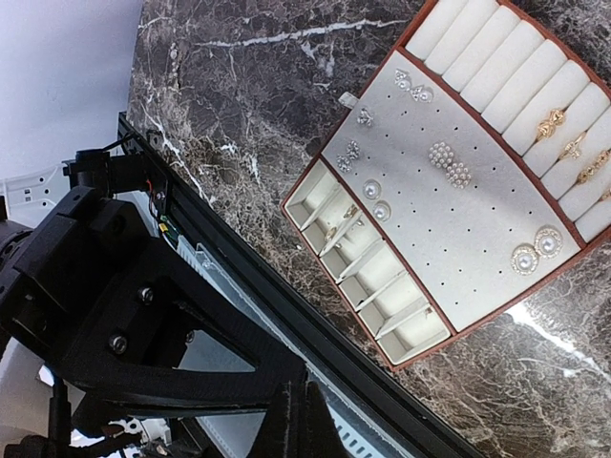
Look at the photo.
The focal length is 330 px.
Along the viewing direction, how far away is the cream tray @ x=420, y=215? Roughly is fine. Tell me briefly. It's 7 inches away.
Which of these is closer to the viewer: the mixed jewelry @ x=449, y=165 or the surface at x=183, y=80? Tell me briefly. The mixed jewelry @ x=449, y=165 is closest.
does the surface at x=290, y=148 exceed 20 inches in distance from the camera nope
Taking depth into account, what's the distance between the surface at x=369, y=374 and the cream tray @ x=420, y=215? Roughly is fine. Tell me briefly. Best guess: 6 inches.
